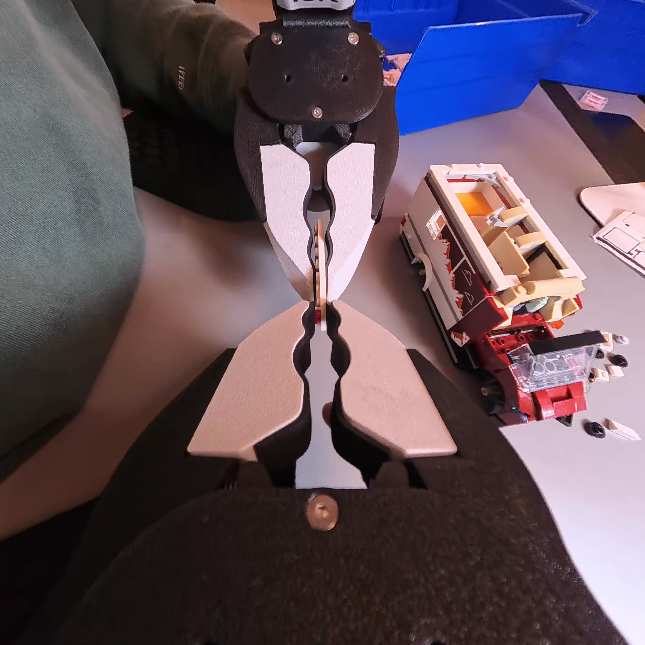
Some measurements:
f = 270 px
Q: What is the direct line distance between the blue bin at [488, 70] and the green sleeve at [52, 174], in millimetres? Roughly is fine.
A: 435 mm.
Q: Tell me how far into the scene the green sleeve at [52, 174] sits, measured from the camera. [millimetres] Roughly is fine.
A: 138 mm.
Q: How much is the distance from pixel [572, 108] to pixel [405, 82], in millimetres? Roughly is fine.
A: 370 mm.
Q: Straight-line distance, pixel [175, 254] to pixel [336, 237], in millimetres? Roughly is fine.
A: 148 mm.
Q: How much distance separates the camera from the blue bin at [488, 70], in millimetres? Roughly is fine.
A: 315 mm.
